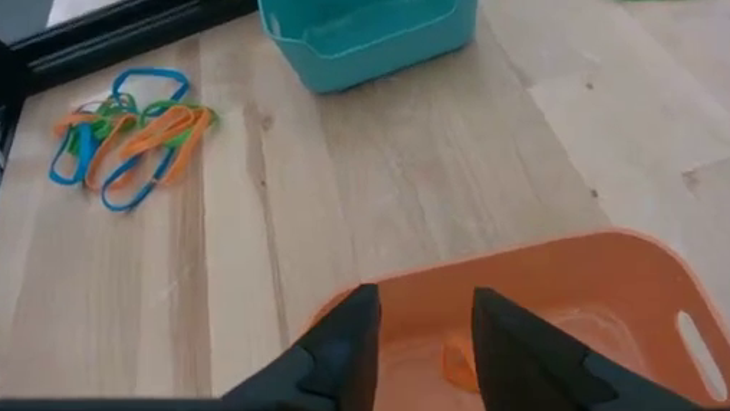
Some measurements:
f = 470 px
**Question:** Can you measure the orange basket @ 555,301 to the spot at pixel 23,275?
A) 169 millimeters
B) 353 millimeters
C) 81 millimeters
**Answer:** B)

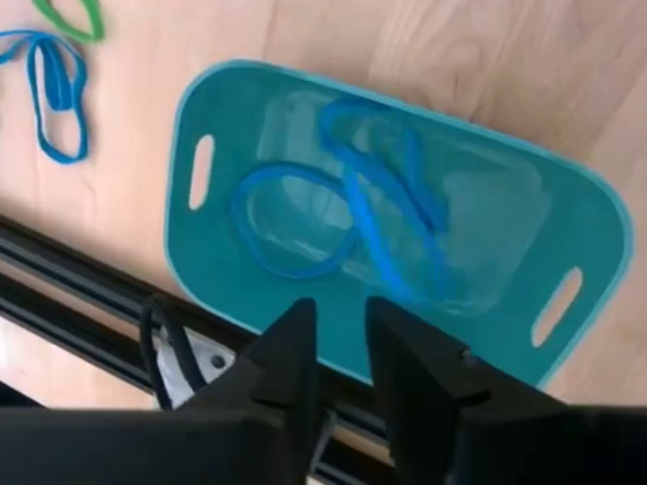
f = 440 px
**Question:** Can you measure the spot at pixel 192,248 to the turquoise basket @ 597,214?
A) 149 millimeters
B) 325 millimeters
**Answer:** A)

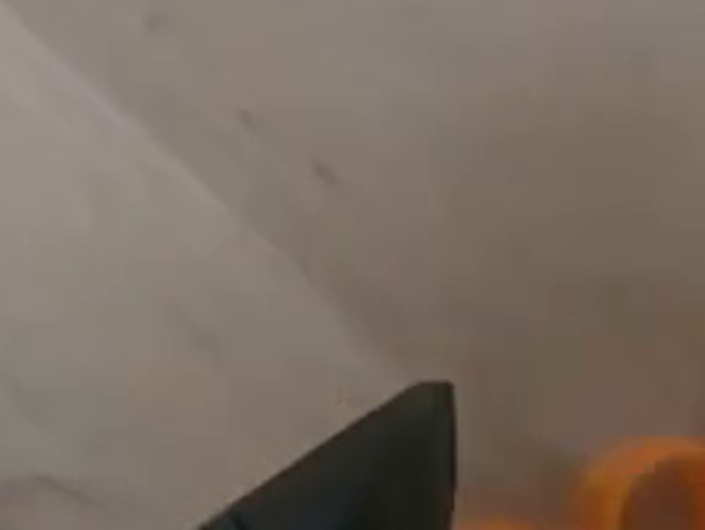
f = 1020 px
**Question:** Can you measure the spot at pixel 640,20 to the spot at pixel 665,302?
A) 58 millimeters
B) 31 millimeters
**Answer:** B)

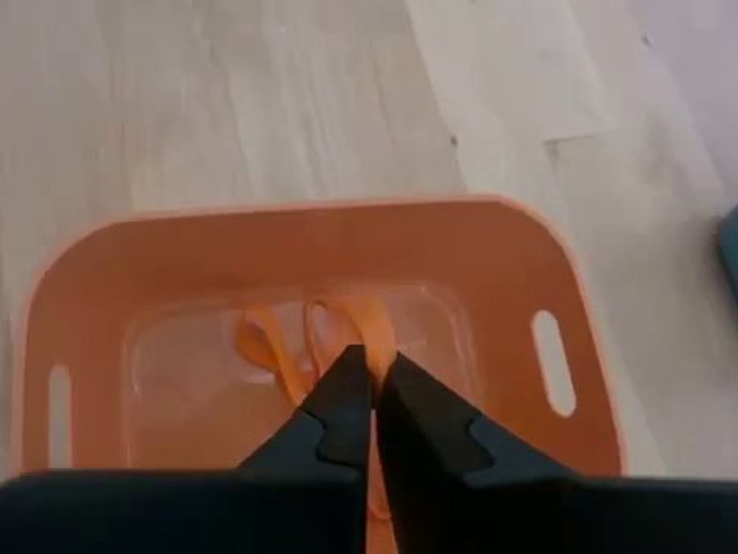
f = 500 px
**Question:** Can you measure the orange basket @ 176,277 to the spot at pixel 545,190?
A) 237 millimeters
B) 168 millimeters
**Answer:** B)

